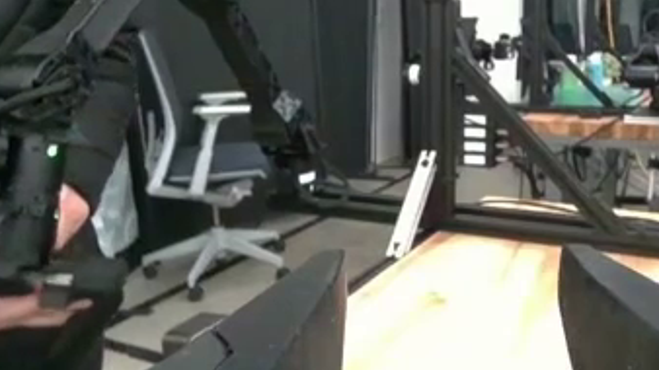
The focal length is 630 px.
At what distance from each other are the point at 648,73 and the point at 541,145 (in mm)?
1256

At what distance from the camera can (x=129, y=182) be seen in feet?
10.10

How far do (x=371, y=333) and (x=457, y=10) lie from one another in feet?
1.38

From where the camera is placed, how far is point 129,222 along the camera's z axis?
309.6 cm

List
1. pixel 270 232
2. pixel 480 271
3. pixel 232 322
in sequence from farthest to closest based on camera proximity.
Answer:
pixel 270 232
pixel 480 271
pixel 232 322

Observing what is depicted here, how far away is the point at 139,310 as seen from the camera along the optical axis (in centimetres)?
276.3

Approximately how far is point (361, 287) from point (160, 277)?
260.4 cm

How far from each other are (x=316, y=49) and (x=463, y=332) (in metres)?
3.45

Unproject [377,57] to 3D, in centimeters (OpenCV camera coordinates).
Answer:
(29.5, -76.9, 379.9)

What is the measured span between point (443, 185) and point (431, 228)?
0.202 feet

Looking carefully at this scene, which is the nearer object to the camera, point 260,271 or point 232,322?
point 232,322

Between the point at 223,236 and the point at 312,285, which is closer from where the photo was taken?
the point at 312,285

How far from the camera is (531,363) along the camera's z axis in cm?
49.3

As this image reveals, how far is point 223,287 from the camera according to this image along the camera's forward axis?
116.50 inches

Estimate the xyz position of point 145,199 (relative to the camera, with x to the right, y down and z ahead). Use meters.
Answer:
(-0.864, 0.068, 3.137)

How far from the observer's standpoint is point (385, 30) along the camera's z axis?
3776 mm

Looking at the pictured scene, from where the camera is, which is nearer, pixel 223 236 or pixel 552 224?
pixel 552 224

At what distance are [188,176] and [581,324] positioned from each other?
9.730 feet

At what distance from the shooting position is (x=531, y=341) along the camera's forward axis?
525 millimetres

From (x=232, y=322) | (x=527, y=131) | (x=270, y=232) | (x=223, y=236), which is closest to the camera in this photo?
(x=232, y=322)

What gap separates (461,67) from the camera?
0.77 metres

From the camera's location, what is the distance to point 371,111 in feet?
12.20

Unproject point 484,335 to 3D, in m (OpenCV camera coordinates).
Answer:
(0.136, 0.132, 0.543)
